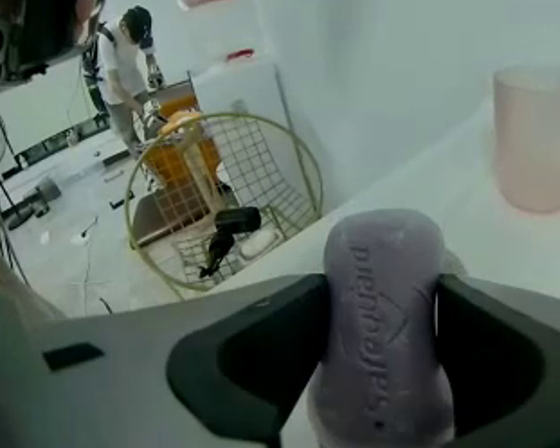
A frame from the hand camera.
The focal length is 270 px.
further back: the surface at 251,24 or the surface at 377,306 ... the surface at 251,24
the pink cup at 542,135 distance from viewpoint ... 4.2 in
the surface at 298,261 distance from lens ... 7.0 in
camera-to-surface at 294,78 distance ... 31.6 in
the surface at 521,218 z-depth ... 5.8 in
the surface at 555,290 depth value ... 4.1 in
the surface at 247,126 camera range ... 38.6 in
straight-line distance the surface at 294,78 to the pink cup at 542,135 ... 32.2 in
